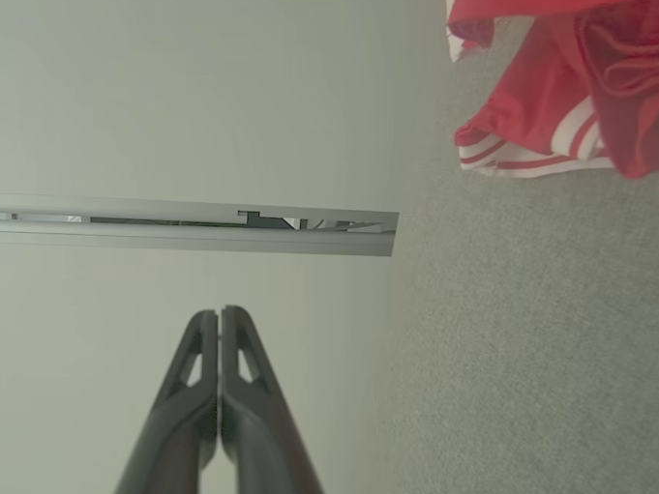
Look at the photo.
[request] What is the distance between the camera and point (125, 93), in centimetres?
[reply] around 61.9 centimetres
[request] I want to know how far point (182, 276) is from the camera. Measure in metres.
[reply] around 0.693 metres
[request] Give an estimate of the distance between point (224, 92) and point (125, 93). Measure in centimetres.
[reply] around 13.6 centimetres
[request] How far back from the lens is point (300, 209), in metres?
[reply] around 0.700 metres
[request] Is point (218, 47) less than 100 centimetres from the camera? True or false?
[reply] true
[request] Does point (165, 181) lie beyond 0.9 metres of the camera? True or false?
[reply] false
